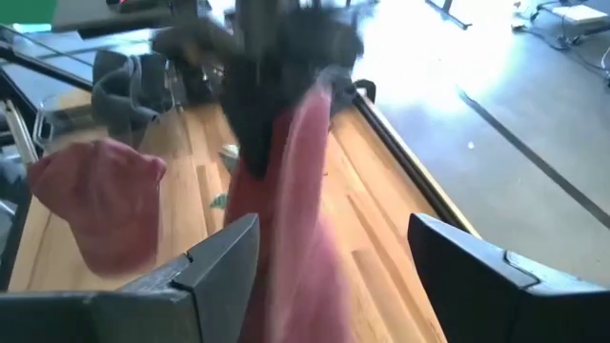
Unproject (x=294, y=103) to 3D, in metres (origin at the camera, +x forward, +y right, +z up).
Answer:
(0.236, -0.012, 0.052)

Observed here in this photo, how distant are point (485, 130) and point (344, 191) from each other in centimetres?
180.7

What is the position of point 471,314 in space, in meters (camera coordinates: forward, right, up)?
(0.073, 0.038, -0.034)

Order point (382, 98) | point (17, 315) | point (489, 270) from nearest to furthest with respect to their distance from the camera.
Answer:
point (17, 315)
point (489, 270)
point (382, 98)

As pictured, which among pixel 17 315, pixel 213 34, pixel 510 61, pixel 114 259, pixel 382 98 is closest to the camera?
pixel 17 315

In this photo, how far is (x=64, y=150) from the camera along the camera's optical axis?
455 mm

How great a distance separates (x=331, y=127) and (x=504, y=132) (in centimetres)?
176.2

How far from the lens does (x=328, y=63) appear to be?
237 mm

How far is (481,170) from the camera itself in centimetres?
179.5

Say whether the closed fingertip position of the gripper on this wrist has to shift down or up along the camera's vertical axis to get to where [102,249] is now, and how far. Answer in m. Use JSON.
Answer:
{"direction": "down", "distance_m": 0.102}

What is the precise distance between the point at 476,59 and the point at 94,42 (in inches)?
105.71

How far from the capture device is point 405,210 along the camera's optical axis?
0.579m

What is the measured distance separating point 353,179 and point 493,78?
2.344m

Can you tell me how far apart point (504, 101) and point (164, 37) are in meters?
2.547

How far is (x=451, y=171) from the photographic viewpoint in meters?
1.791

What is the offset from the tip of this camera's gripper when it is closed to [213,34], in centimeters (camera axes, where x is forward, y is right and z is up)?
(7.3, -6.9, 10.0)

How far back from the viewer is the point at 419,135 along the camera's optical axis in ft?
6.519

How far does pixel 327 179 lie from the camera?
2.066ft

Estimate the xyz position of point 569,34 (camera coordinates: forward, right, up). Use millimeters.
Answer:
(2668, 2260, 1199)

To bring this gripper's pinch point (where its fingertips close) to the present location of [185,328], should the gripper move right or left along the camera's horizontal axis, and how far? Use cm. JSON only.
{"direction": "left", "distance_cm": 3.3}

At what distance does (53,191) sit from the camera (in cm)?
44.4

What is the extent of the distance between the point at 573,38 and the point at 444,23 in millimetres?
1076

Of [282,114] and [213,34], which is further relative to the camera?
[282,114]

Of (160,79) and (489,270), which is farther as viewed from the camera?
(160,79)

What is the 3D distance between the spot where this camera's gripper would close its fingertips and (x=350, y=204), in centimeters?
48.8

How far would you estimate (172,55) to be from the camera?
19.5 cm

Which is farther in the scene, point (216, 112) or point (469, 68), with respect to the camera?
point (469, 68)
